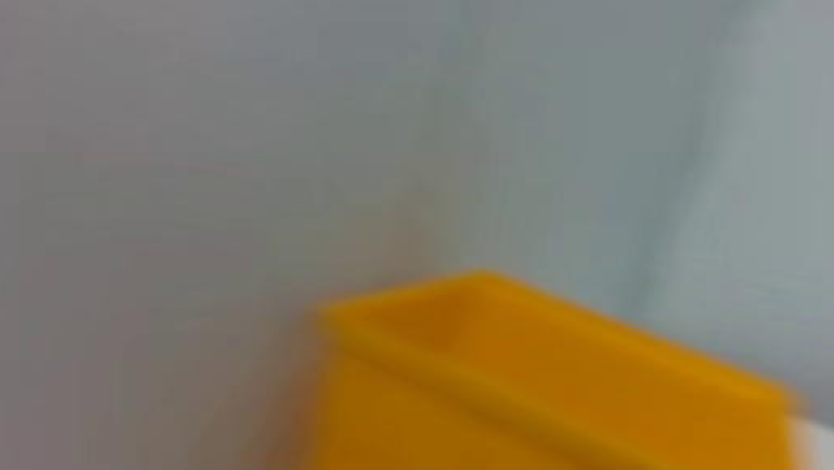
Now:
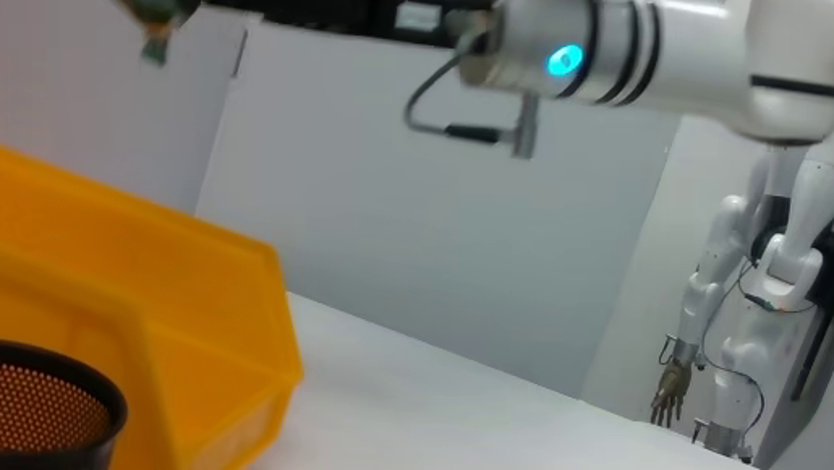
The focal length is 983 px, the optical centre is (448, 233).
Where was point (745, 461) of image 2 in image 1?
out of view
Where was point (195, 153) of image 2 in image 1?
[644, 248]
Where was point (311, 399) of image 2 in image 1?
out of view
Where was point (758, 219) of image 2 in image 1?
out of view
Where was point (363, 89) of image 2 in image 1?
[826, 176]
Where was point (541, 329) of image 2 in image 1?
out of view
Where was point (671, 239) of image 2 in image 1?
out of view
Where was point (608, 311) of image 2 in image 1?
out of view
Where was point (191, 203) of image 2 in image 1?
[639, 296]
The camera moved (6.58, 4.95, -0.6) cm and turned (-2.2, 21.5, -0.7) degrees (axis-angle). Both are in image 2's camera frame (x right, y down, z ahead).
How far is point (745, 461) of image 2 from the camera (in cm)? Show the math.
Same point in image 1: out of view, so can't triangulate
Depth by eye ≈ 200.5 cm
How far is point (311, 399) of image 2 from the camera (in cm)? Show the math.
Same point in image 1: out of view, so can't triangulate
Depth by eye ≈ 65.1 cm
